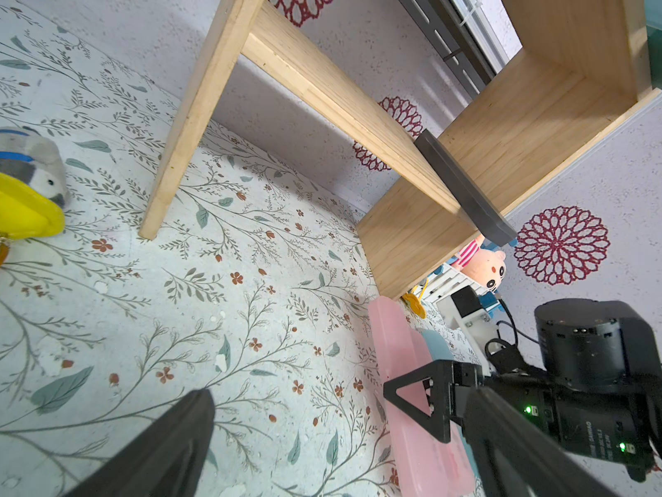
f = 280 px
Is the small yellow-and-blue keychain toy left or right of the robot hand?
Left
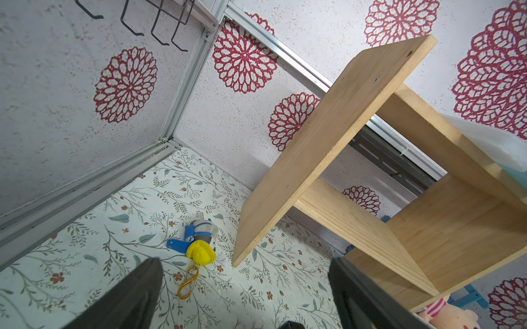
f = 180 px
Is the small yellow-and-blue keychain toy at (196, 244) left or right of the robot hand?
Left
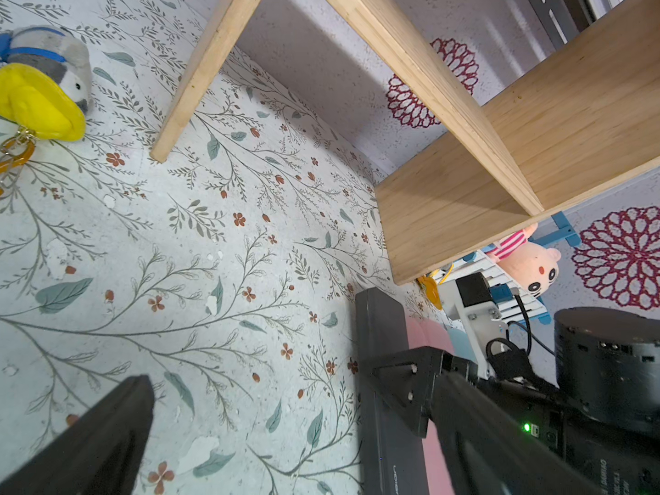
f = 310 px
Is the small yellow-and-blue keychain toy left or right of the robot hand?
Left
